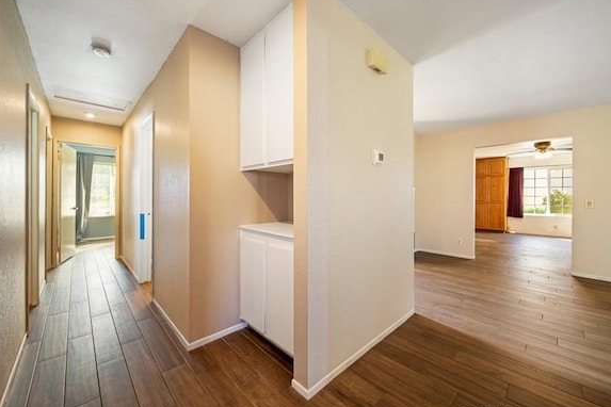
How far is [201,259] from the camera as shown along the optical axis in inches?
75.2

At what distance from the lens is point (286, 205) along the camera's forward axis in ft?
8.17

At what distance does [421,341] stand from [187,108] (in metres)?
2.68

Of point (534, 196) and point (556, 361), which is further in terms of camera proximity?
point (534, 196)

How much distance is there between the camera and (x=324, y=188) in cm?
148

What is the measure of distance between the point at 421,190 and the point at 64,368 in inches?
223

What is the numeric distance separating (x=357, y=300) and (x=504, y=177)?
8.29m

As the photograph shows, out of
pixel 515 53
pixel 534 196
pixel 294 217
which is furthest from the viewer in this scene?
pixel 534 196

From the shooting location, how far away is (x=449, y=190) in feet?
15.8

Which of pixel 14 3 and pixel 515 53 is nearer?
pixel 14 3

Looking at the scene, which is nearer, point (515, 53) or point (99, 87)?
point (515, 53)

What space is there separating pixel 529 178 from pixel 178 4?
10190 millimetres

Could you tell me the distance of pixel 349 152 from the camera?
5.42 ft

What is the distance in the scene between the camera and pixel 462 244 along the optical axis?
184 inches

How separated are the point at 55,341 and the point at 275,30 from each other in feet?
9.85

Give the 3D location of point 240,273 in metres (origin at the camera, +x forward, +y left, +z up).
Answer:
(2.11, 0.57, -0.61)

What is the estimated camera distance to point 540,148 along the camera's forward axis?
4.80 metres

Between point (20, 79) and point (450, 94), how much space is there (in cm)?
434

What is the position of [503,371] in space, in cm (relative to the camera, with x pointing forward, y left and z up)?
(165, -134, -113)

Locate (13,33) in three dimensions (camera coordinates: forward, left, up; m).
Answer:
(1.59, 1.99, 1.16)

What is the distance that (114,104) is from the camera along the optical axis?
342 centimetres

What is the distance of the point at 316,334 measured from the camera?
146 cm

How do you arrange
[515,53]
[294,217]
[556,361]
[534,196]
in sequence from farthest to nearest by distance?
[534,196]
[515,53]
[556,361]
[294,217]
